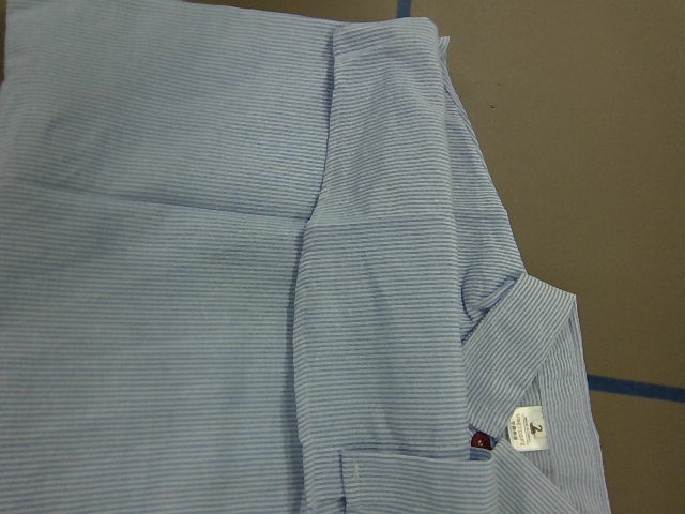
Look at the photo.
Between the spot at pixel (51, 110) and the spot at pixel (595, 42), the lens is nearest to the spot at pixel (51, 110).
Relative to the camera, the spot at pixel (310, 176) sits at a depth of 12.4 in.
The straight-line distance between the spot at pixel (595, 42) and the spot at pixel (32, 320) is 17.0 in.
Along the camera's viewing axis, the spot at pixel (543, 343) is 12.0 in out.
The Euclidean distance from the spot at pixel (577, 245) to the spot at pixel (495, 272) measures 2.9 in.
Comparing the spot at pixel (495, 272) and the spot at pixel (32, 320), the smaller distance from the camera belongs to the spot at pixel (32, 320).
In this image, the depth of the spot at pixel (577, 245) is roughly 13.5 in.
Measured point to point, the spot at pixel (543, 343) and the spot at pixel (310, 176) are 7.0 in apart.
